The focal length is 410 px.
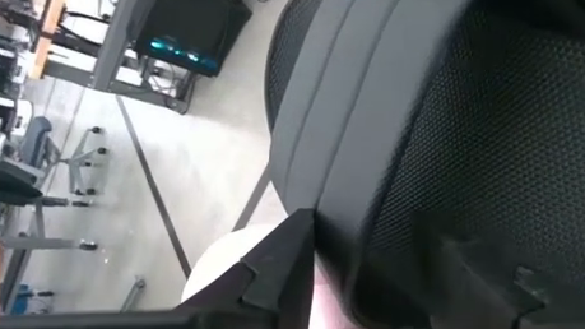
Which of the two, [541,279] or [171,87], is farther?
[171,87]

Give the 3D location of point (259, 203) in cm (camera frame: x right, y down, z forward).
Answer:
(-14.4, 17.6, 189.8)

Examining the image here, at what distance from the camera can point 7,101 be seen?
14.586ft

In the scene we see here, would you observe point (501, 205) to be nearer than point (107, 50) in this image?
Yes

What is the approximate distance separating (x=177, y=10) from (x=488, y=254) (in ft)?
7.465

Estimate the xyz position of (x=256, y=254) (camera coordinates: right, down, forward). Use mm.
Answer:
(-7, 17, 80)

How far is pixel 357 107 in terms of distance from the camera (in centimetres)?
10.8

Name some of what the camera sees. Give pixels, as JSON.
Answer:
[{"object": "mesh strap", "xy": [497, 106]}]

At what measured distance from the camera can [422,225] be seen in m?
0.100

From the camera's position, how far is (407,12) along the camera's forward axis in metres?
0.102

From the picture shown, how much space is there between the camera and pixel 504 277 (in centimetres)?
6.6

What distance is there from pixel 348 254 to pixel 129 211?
3158 millimetres

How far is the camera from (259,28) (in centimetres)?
214.9

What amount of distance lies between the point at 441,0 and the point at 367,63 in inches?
0.94

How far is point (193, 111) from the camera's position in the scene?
254.9cm

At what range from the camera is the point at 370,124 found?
0.339ft

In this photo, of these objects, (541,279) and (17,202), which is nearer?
(541,279)

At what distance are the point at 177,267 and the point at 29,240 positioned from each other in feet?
4.675
